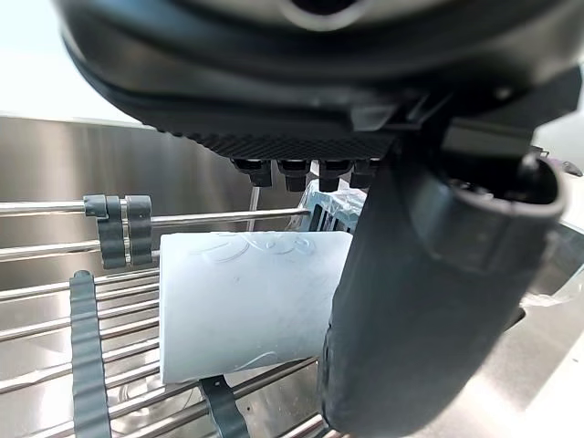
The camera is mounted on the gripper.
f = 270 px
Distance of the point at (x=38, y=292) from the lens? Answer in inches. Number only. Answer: 5.9
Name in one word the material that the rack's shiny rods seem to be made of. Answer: Metal
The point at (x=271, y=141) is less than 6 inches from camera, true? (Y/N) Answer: Y.
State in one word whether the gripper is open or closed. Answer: Open
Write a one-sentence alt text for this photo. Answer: A black gripper reaches over a pale, cylindrical object lying on a metal rack above a stainless steel sink.
